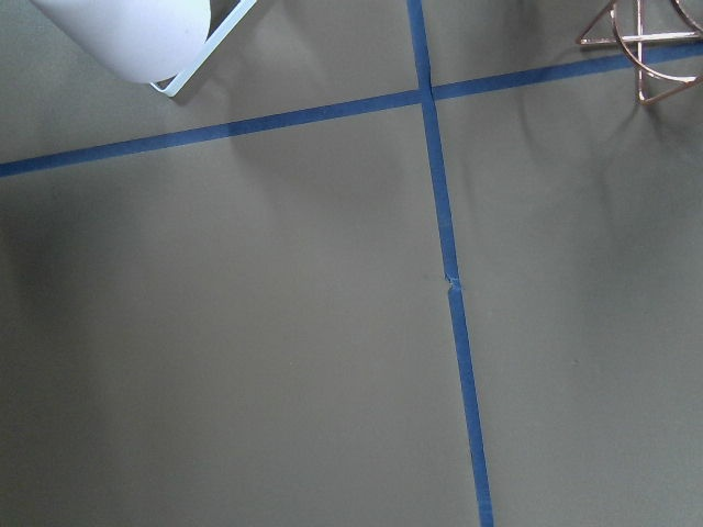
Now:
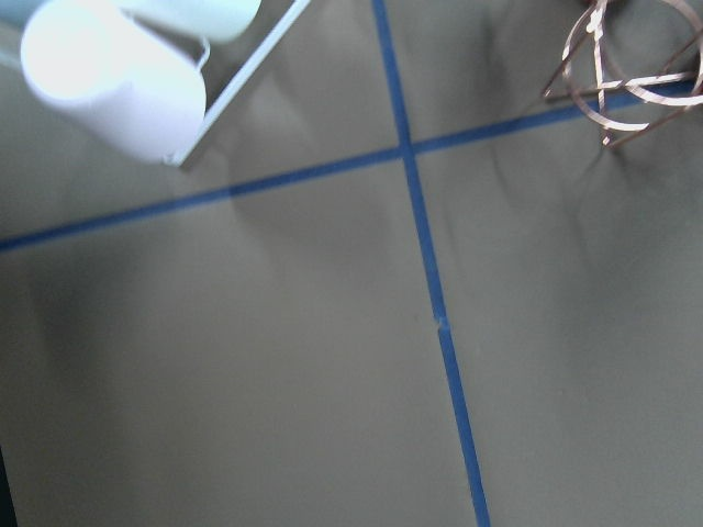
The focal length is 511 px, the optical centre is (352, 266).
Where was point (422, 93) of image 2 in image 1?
[447, 32]
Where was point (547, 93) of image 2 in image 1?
[583, 41]
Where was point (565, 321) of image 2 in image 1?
[582, 288]
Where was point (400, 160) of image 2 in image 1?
[418, 105]
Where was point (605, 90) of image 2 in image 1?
[644, 42]
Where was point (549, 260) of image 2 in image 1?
[571, 223]
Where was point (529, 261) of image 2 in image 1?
[550, 223]
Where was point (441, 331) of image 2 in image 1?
[451, 292]
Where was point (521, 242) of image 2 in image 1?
[543, 201]
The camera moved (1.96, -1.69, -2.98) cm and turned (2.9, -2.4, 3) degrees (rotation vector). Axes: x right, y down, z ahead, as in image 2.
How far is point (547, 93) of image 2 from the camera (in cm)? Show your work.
Match in image 1: (583, 41)
Lens distortion: small
Corrected for the turn = (583, 41) rotated by (-2.9, 2.4, -3) degrees = (592, 55)
Disparity in x = 592 - 547 = 45 px
Pixels from centre = 592 - 352 = 240 px
Depth = (focal length * move right - pixels from centre * move ahead) / disparity = (511 * 1.96 - 240 * (-2.98)) / 45 = (1001.56 - (-715.2)) / 45 = 1716.76 / 45 = 38.2 cm
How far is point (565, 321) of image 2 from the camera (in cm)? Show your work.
Match in image 1: (582, 288)
Lens distortion: small
Corrected for the turn = (582, 288) rotated by (-2.9, 2.4, -3) degrees = (611, 302)
Disparity in x = 611 - 565 = 46 px
Pixels from centre = 611 - 352 = 259 px
Depth = (focal length * move right - pixels from centre * move ahead) / disparity = (511 * 1.96 - 259 * (-2.98)) / 46 = (1001.56 - (-771.82)) / 46 = 1773.38 / 46 = 38.6 cm
